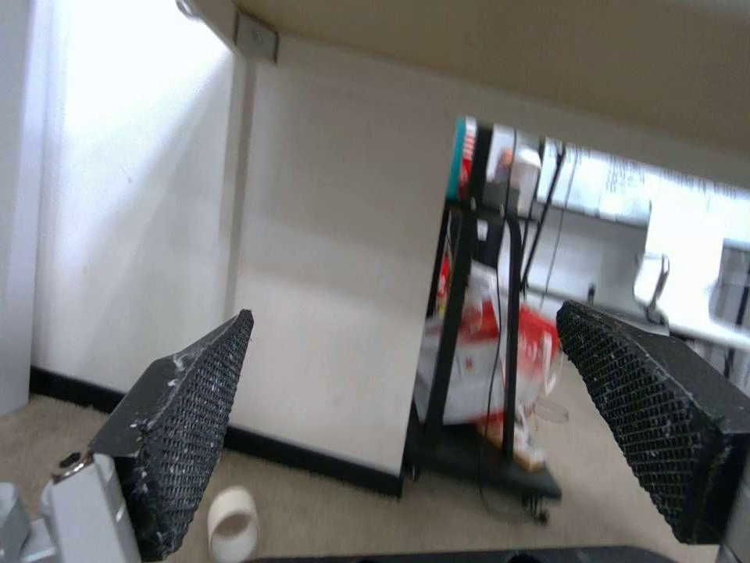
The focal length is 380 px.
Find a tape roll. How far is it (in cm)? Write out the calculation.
Location: (233, 517)
Endpoints: (208, 526), (258, 523)
Apparent size = sqrt((258 - 208)**2 + (526 - 523)**2) = 50 px
Actual size ~ 7.8 cm
Depth = focal length * actual size / apparent size = 380 * 7.8 / 50 = 59.3 cm
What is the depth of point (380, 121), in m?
0.80
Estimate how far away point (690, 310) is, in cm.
233.5
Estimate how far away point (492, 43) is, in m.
0.54
